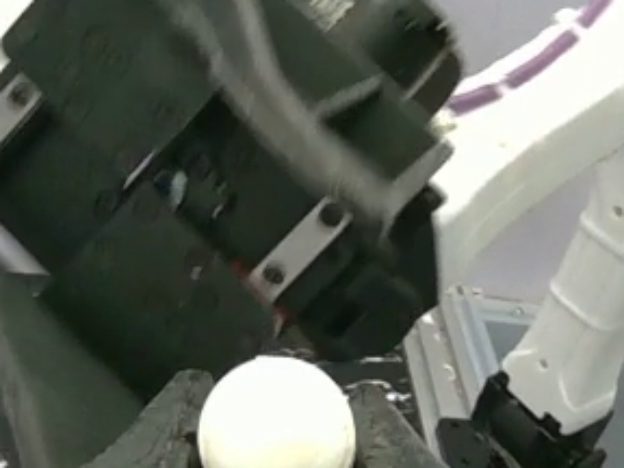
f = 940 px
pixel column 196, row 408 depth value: 13 cm
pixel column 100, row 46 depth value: 23 cm
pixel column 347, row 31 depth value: 29 cm
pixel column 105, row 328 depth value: 23 cm
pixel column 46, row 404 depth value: 17 cm
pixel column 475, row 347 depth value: 90 cm
